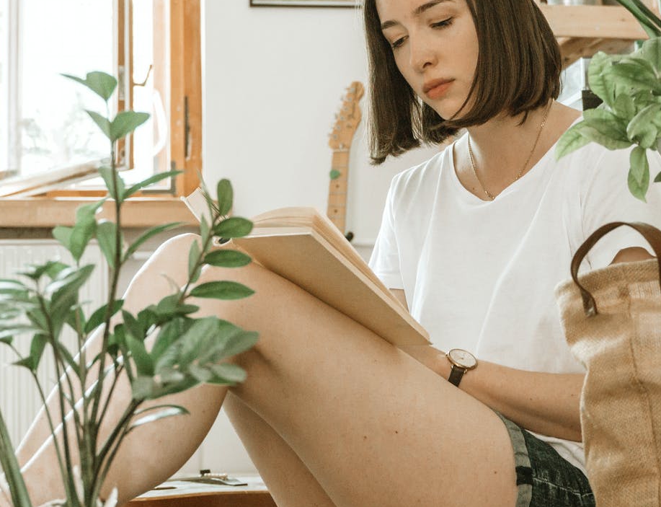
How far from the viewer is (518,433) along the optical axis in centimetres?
114

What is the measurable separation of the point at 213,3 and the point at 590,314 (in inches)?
89.1

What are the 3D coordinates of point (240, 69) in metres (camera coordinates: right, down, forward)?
(-0.23, -0.47, 3.11)

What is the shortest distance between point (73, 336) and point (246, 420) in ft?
5.86

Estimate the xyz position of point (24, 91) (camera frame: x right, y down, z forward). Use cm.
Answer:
(-73, -39, 286)

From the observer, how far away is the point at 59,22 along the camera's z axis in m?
2.92

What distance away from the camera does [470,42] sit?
4.53 feet

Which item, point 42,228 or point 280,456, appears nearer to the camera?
point 280,456

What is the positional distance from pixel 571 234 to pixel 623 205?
63 mm

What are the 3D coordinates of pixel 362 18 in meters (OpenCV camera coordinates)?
(0.04, -0.29, 1.49)

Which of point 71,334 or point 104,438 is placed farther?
point 71,334

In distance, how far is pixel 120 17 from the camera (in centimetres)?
261

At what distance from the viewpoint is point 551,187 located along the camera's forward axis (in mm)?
1298

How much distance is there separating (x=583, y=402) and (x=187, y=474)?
6.65 feet

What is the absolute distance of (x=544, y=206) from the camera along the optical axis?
1.29 meters

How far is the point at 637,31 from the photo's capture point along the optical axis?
8.44ft

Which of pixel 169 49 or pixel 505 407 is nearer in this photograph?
pixel 505 407

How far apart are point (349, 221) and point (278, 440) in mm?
1902

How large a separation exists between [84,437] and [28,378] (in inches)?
83.9

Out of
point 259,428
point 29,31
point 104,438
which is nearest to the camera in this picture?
point 104,438

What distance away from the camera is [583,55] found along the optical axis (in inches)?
110

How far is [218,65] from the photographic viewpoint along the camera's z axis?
3.10 meters

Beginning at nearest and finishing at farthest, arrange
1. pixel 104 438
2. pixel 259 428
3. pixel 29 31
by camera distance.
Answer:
pixel 104 438 < pixel 259 428 < pixel 29 31
